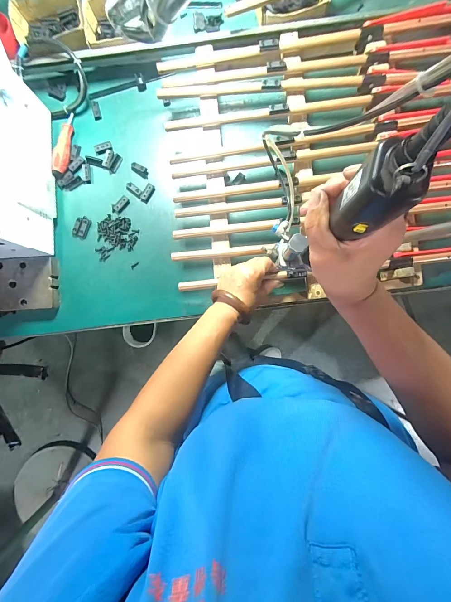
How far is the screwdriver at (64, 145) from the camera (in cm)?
58.4
